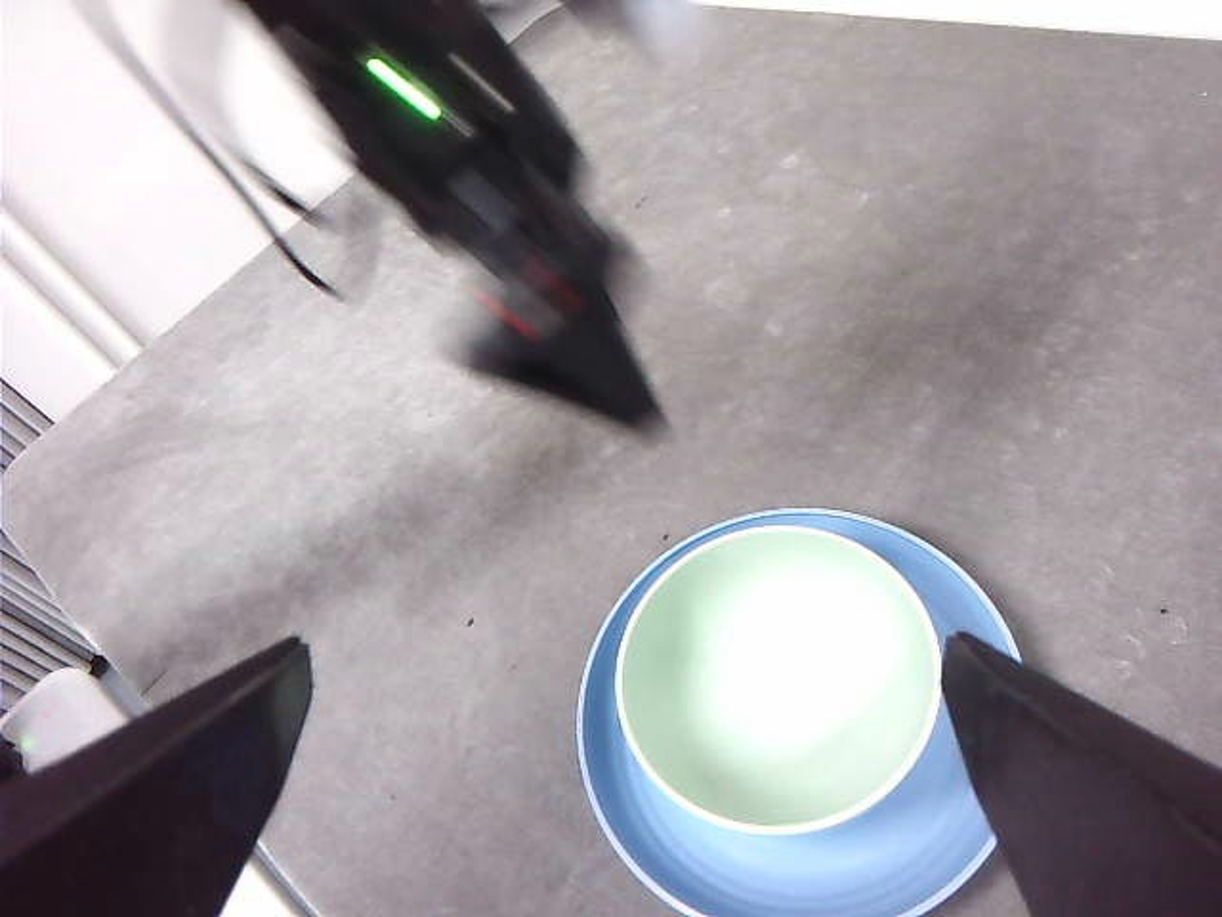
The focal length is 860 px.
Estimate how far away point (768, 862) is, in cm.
36.8
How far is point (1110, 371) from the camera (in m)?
0.470
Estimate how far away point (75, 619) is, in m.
0.588
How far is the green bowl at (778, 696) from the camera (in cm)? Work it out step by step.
Actual size ≈ 13.8 cm
Opposite edges: (667, 792), (891, 568)
Size in the image = √((891 - 667)² + (792 - 568)²) = 317 px
Distance from the camera = focal length × actual size / size in the image = 860 × 13.8 / 317 = 37.4 cm
